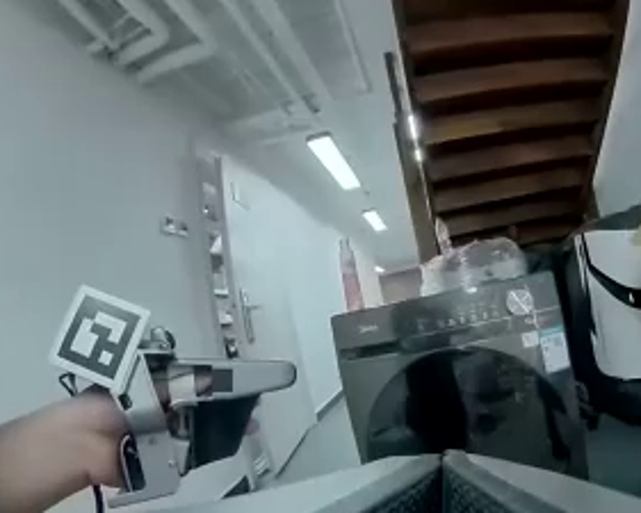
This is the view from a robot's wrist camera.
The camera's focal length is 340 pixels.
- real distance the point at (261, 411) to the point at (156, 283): 0.92 metres.
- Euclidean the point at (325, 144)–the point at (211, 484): 2.42 metres.
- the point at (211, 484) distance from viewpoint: 1.56 metres.
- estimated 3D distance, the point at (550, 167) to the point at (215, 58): 2.33 metres.
